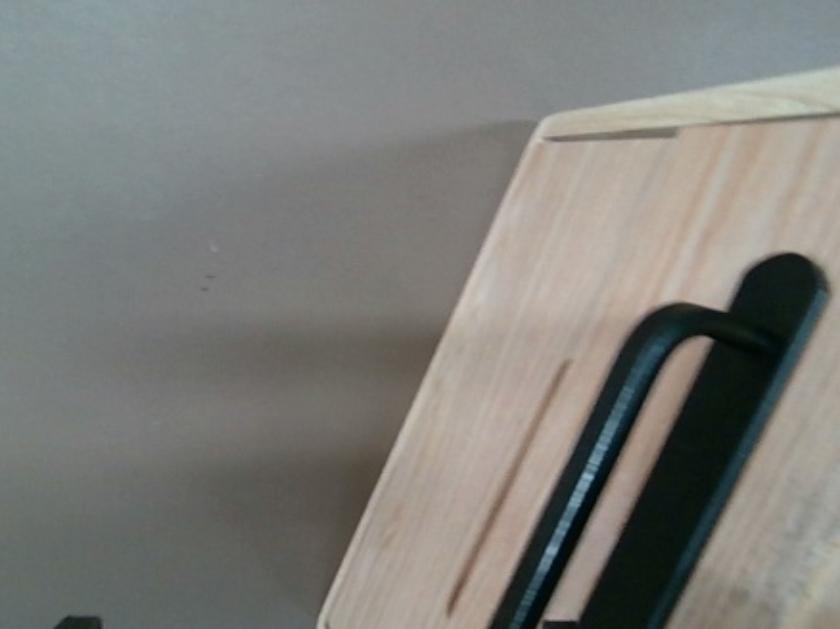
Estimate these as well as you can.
Question: How far to the side of the end effector does the top drawer @ (x=520, y=367) lie?
Answer: right: 3.1 inches

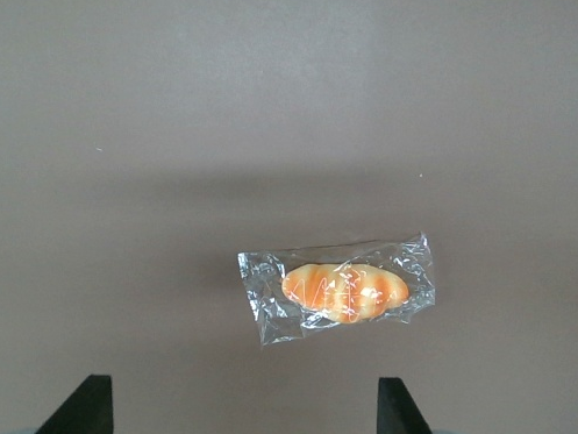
Question: How far to the side of the end effector does the wrapped bun @ (x=342, y=290) lie?
Answer: right: 3.3 inches

